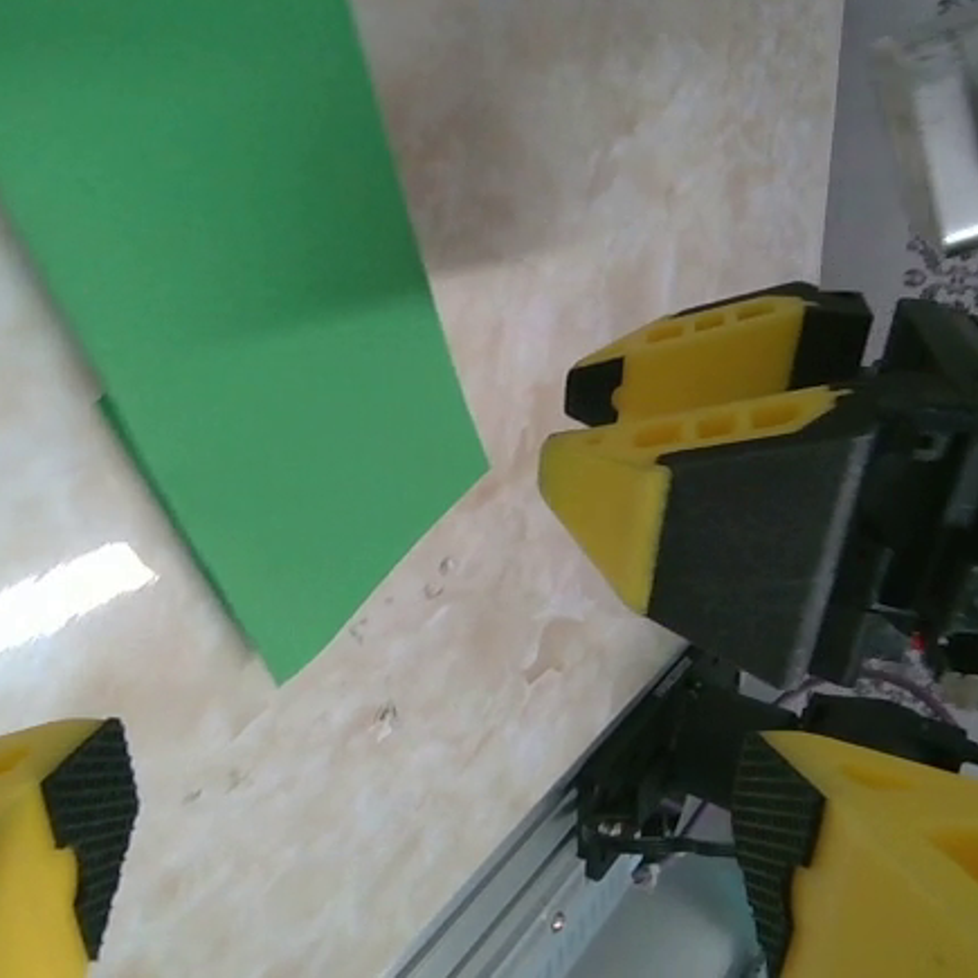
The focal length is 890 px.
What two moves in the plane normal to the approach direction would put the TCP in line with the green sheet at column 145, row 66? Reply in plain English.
Needs 0.063 metres to the left and 0.062 metres up to point at the green sheet at column 145, row 66.
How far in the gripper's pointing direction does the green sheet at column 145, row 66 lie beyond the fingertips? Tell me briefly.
It's 0.135 metres.
